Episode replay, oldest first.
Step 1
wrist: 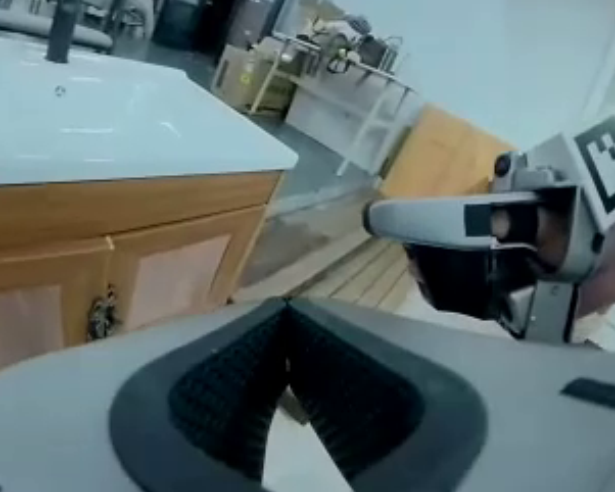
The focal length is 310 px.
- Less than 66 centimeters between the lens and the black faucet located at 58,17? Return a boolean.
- true
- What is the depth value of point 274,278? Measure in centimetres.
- 114.4 centimeters
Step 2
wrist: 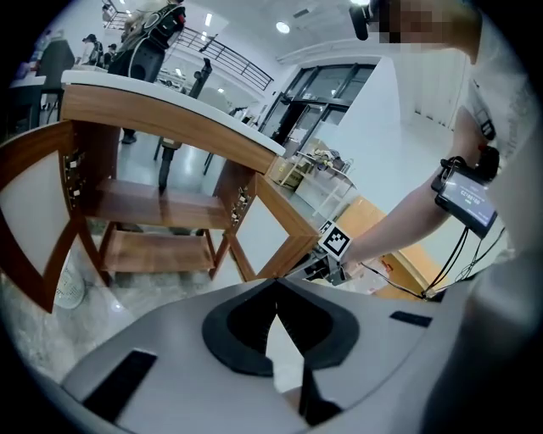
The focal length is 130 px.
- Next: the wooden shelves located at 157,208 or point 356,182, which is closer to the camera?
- the wooden shelves located at 157,208
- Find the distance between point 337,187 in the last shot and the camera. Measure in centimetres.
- 168.3 centimeters
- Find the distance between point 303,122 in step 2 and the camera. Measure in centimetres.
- 330.5 centimeters
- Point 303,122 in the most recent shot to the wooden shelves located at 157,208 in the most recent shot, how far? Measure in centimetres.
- 427.8 centimeters
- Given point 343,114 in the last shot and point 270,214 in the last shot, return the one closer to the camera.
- point 270,214 in the last shot
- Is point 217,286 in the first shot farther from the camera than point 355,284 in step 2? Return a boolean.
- false
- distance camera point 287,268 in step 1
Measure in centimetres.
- 121.9 centimeters
